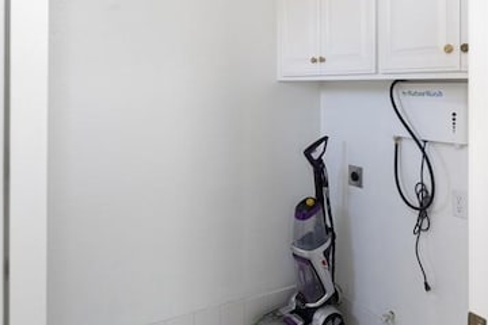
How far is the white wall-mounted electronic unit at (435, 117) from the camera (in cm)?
181.2
